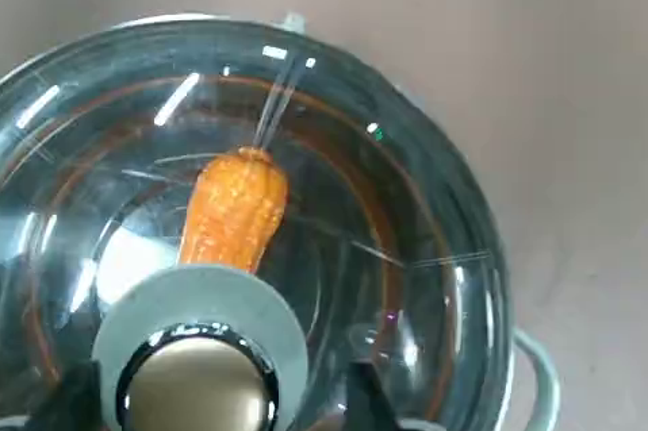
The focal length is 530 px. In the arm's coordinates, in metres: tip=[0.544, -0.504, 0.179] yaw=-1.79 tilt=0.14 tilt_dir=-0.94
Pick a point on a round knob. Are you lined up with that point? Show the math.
Round knob: pixel (195, 400)
Where the gripper would land: (226, 381)
Gap right in the image ≈ -0.008 m
Gap up in the image ≈ 0.000 m
Image right, in the arm's axes = (cos(yaw), sin(yaw)) = (cos(-1.79), sin(-1.79)) = (-0.217, -0.976)
Image up, in the arm's axes = (-sin(yaw), cos(yaw)) = (0.976, -0.217)
Move = gap right · image right + gap up · image up = -0.008 · (-0.217, -0.976) + 0.000 · (0.976, -0.217) = (0.002, 0.008) m
New position = tip + move = (0.544, -0.504) + (0.002, 0.008) = (0.546, -0.496) m
Distance to move = √(0.002² + 0.008²) = 0.008 m
Lined up (within 0.02 m)? 0.008 < 0.02, so yes
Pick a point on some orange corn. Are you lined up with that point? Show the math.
Orange corn: pixel (232, 211)
Where the gripper would land: (226, 381)
Gap right in the image ≈ 0.005 m
Gap up in the image ≈ 0.048 m
Image right, in the arm's axes = (cos(yaw), sin(yaw)) = (cos(-1.79), sin(-1.79)) = (-0.217, -0.976)
Image up, in the arm's axes = (-sin(yaw), cos(yaw)) = (0.976, -0.217)
Move = gap right · image right + gap up · image up = 0.005 · (-0.217, -0.976) + 0.048 · (0.976, -0.217) = (0.046, -0.015) m
New position = tip + move = (0.544, -0.504) + (0.046, -0.015) = (0.590, -0.519) m
Distance to move = √(0.046² + (-0.015)²) = 0.048 m
Lined up (within 0.02 m)? 0.048 ≥ 0.02, so no
